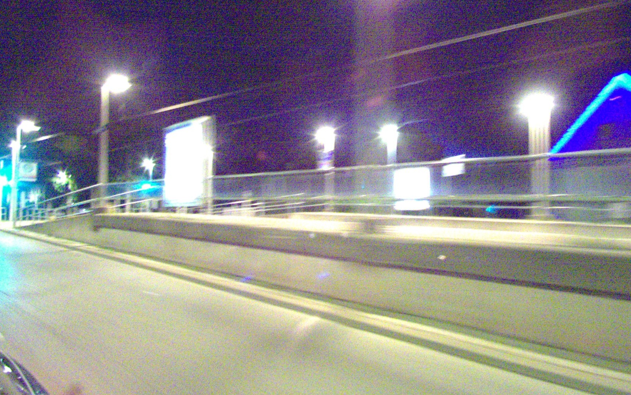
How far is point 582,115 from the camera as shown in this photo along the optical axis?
30.0 meters

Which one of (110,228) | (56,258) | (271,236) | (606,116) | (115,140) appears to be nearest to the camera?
(271,236)

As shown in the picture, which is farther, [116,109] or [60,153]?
[60,153]

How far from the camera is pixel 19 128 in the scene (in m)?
19.4

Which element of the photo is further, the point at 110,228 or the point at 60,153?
the point at 60,153

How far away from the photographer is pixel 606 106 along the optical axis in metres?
29.1

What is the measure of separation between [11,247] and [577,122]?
1443 inches

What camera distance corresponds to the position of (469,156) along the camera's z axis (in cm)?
425

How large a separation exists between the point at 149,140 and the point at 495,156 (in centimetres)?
5184

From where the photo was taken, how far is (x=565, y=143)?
30.8 meters

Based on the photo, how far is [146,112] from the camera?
5402cm

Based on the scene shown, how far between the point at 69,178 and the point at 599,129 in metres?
72.3

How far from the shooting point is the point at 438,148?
4367cm

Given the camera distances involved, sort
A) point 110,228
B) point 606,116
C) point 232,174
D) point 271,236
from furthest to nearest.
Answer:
point 606,116, point 110,228, point 232,174, point 271,236

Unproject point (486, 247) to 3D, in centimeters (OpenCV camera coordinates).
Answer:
(178, 50, 388)

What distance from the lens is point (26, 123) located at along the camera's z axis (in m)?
19.5

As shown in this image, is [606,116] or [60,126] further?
[60,126]

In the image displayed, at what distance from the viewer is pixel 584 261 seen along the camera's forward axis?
3334 mm

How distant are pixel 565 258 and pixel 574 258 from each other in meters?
0.09

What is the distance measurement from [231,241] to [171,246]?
225cm

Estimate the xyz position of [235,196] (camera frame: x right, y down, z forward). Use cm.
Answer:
(-152, -2, 717)

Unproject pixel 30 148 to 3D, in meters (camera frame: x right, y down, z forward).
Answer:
(-21.58, -3.60, 28.57)

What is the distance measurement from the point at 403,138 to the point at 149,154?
3245cm
